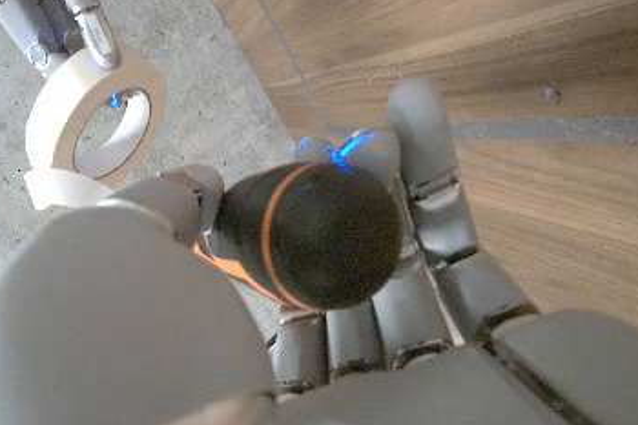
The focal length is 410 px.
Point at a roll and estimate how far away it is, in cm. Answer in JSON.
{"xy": [72, 181], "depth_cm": 31.1}
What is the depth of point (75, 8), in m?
0.250
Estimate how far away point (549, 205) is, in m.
0.361
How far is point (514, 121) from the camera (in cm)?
33.6
